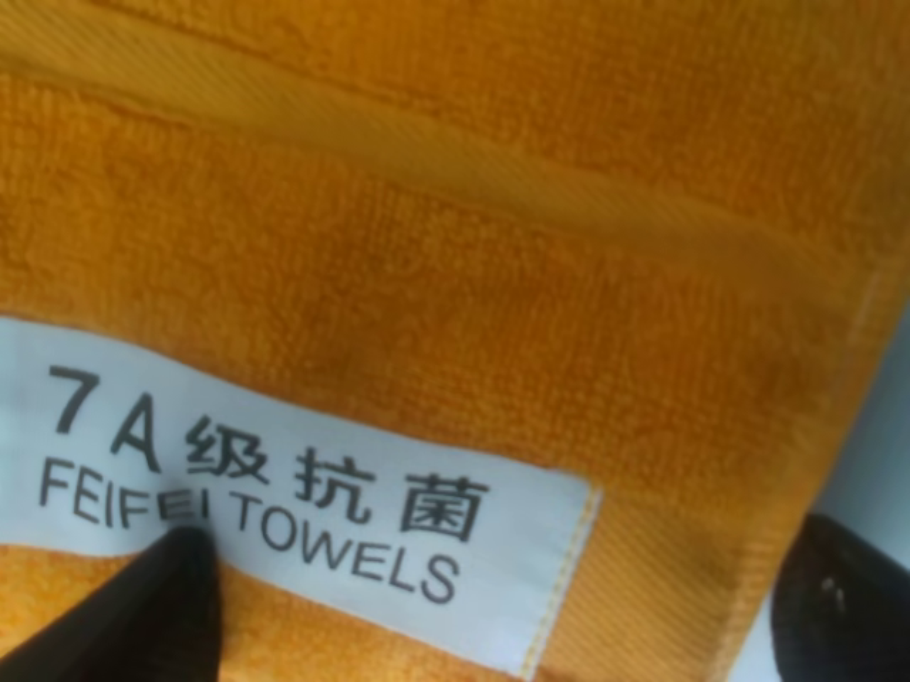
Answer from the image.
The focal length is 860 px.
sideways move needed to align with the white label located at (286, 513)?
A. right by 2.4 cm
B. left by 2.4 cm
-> B.
